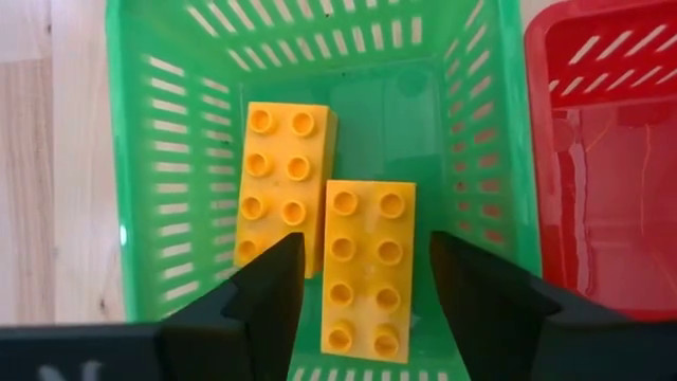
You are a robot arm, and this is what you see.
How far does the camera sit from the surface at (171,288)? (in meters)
0.111 m
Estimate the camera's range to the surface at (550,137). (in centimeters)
7.8 cm
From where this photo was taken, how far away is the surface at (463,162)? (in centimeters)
11.6 cm
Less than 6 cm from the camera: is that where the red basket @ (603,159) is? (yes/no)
no
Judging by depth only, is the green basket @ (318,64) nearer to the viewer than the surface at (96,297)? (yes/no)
yes
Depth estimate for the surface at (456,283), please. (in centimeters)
8.9 cm
